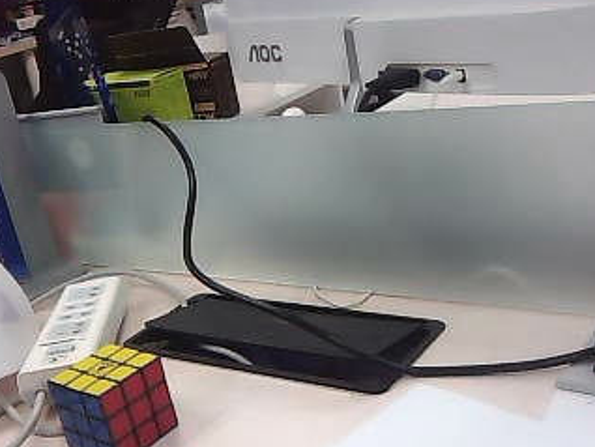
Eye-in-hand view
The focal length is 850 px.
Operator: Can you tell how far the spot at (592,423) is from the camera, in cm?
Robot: 52.5 cm.
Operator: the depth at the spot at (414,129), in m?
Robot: 0.679 m.
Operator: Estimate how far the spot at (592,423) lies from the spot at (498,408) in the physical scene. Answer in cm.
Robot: 5.9 cm.
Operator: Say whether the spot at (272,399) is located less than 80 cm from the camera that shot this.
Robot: Yes.
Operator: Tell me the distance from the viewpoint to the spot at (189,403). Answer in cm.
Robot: 63.5 cm.
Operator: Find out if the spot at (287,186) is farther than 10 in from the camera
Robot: Yes.
